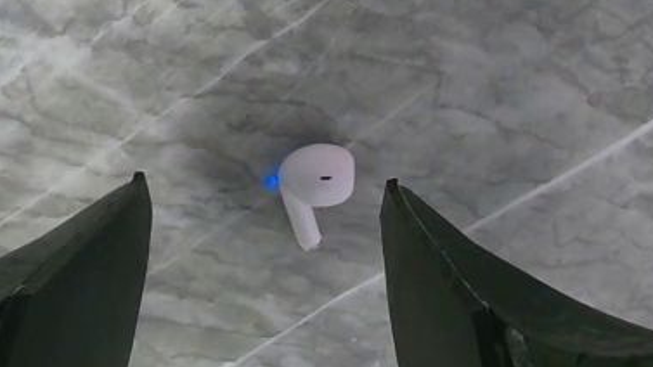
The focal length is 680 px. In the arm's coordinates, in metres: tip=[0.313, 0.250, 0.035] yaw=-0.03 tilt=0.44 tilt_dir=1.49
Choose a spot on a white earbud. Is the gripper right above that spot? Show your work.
White earbud: at (317, 172)
Spot straight below the gripper: (263, 153)
Offset right in the picture ≈ 0.013 m
Offset up in the picture ≈ -0.002 m
Picture right, in the arm's axes = (cos(yaw), sin(yaw)) = (cos(-0.03), sin(-0.03)) = (1.000, -0.030)
Picture up, in the arm's axes = (-sin(yaw), cos(yaw)) = (0.030, 1.000)
Move = offset right · picture right + offset up · picture up = 0.013 · (1.000, -0.030) + (-0.002) · (0.030, 1.000) = (0.013, -0.002) m
Goal = tip + move = (0.313, 0.250) + (0.013, -0.002) = (0.326, 0.248) m
Length of the move = √(0.013² + (-0.002)²) = 0.013 m
Lined up (within 0.02 m)? 0.013 < 0.02, so yes
